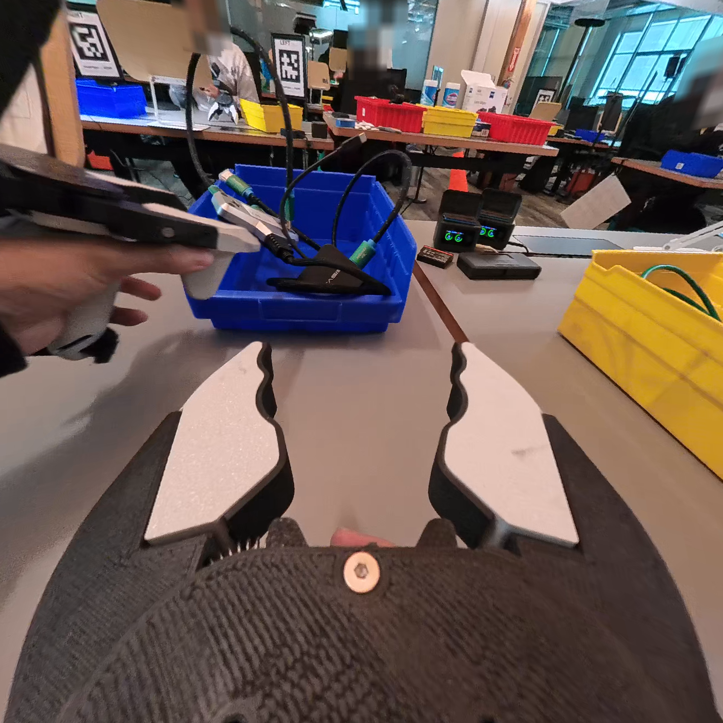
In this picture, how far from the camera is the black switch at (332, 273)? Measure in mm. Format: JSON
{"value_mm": 317}
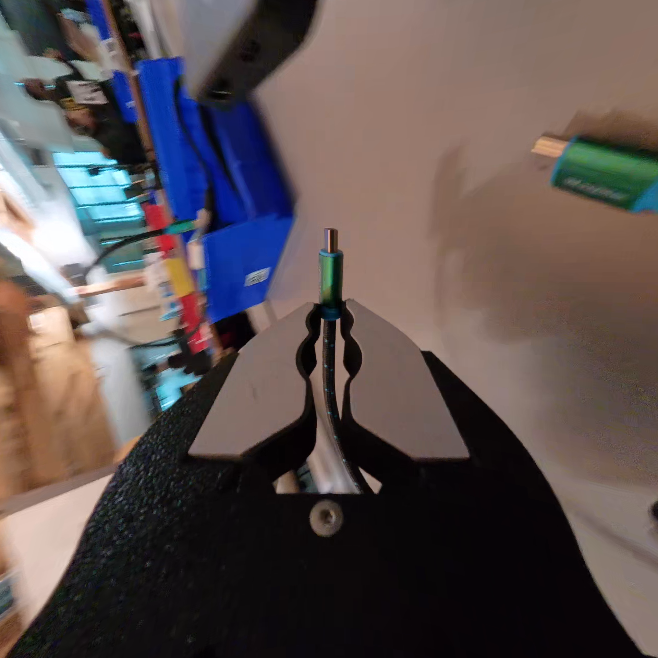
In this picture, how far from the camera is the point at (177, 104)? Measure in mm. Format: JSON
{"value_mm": 274}
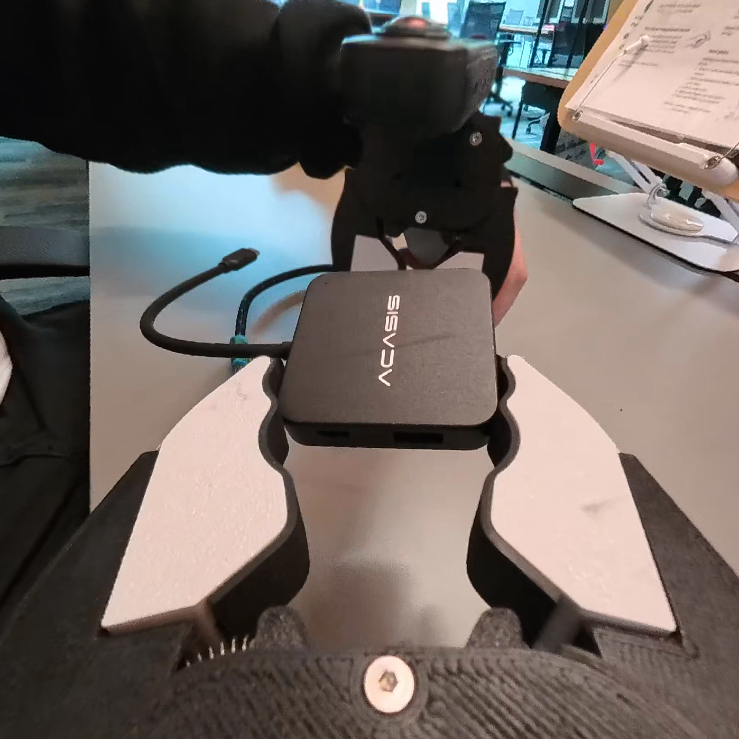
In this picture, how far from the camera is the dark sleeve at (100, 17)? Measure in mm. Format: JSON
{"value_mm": 260}
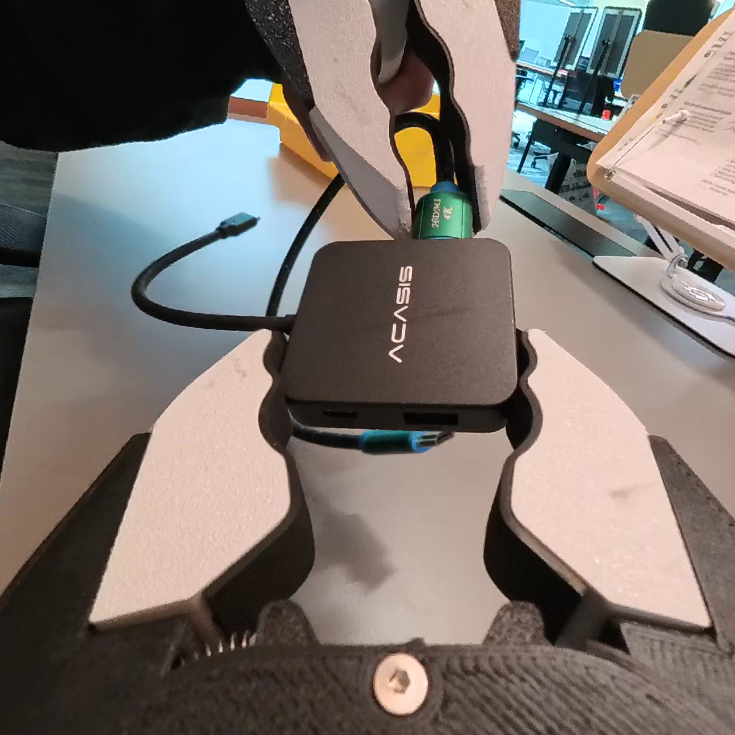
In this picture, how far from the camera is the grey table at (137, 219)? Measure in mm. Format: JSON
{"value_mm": 421}
